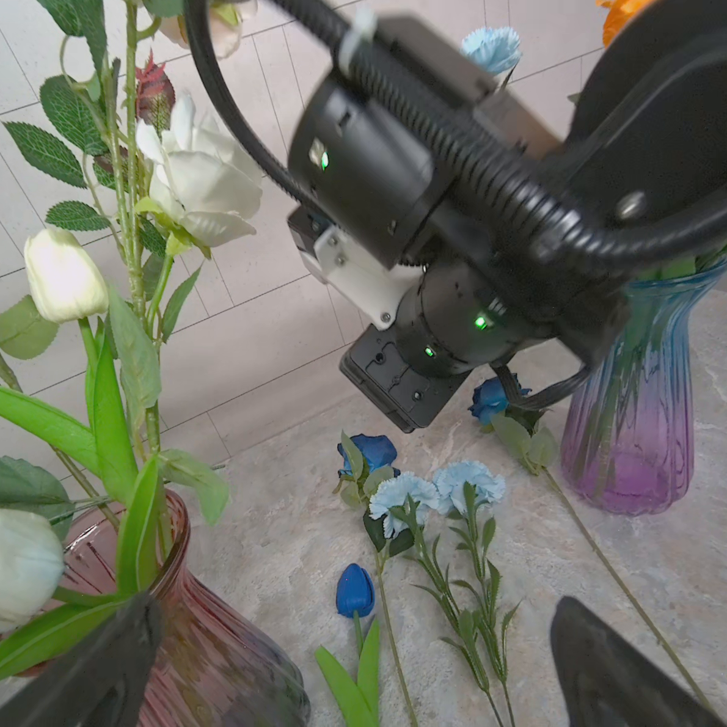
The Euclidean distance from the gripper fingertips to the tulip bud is 302 millimetres.
